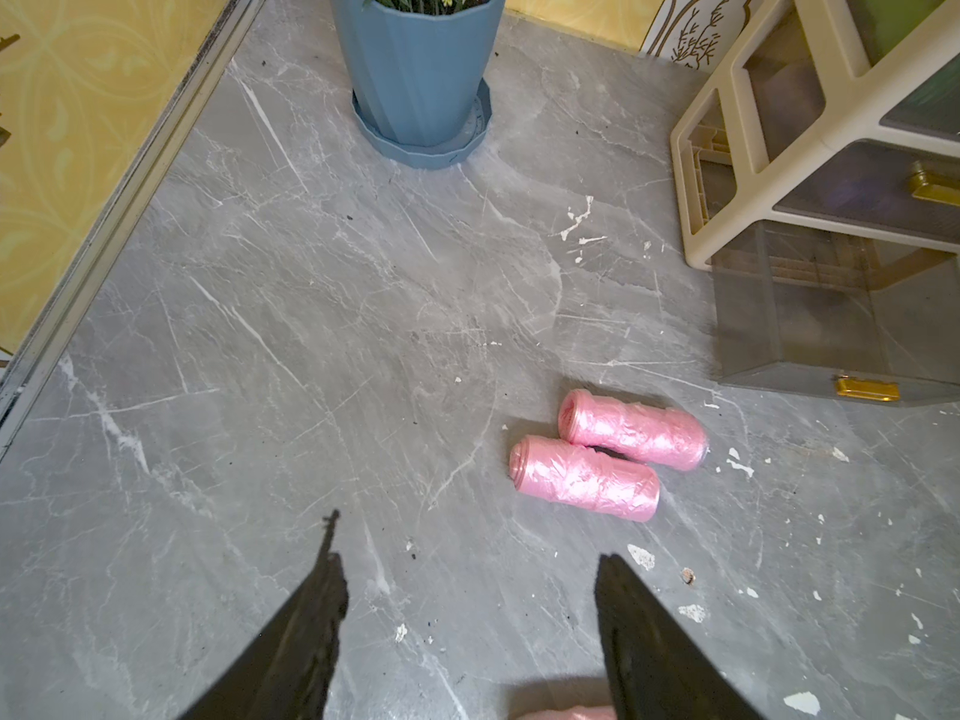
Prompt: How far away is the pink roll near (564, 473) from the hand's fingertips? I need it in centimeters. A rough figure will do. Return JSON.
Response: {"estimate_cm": 19}

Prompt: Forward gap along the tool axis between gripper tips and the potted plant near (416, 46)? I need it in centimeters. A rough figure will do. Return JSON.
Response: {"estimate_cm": 27}

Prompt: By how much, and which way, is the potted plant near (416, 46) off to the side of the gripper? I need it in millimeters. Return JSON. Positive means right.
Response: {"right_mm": -34}

